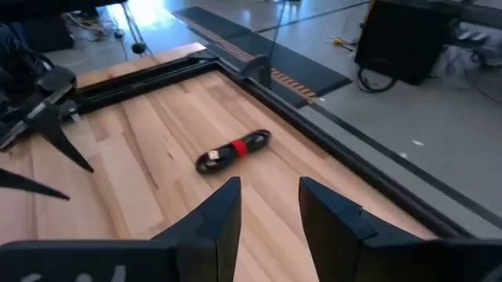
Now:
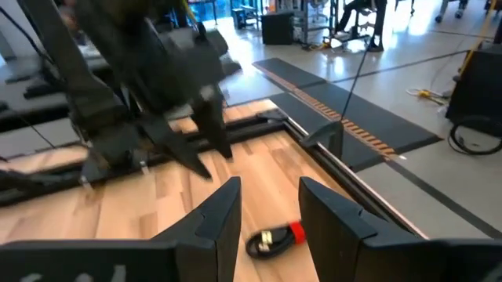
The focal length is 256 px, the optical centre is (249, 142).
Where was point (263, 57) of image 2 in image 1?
[183, 6]
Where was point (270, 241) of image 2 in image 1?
[217, 157]
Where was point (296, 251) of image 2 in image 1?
[240, 163]
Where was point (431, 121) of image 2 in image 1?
[343, 65]
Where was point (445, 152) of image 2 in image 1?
[354, 92]
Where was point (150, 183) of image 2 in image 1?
[85, 129]
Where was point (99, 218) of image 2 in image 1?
[33, 168]
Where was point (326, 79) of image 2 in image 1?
[250, 29]
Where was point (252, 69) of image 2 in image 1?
[173, 19]
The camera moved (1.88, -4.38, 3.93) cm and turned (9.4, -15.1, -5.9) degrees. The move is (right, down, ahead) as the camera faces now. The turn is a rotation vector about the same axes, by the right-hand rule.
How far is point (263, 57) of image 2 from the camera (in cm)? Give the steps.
Same point in image 1: (183, 6)
Lens distortion: small
With the camera's turn undone = (183, 6) rotated by (-9.4, 15.1, 5.9) degrees = (265, 56)
Shift in x = 265 - 263 = 2 px, too small to triangulate
Depth ~ 422.6 cm
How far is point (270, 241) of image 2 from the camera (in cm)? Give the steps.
Same point in image 1: (217, 157)
Lens distortion: small
With the camera's turn undone = (217, 157) rotated by (-9.4, 15.1, 5.9) degrees = (281, 200)
Shift in y = 200 - 241 = -41 px
Pixels from centre = 200 - 142 = 58 px
Depth = (focal length * move down - pixels from centre * move ahead) / shift = (256 * (-4.38) - 58 * 3.93) / (-41) = (-1121.28 - 227.94) / (-41) = -1349.22 / (-41) = 32.9 cm
